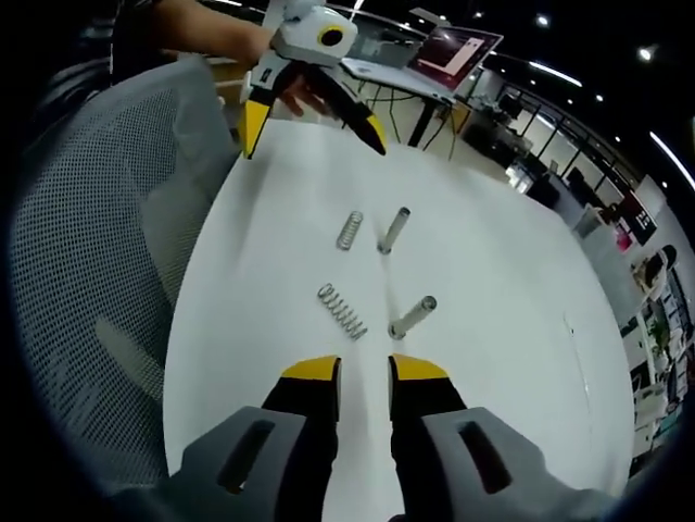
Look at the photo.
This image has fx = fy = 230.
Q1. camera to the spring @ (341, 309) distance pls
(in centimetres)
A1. Around 19.6 centimeters

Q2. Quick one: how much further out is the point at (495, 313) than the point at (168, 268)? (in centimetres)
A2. Around 6.8 centimeters

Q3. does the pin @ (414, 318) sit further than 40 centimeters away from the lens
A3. No

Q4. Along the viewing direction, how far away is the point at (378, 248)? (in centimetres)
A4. Around 25.7 centimeters

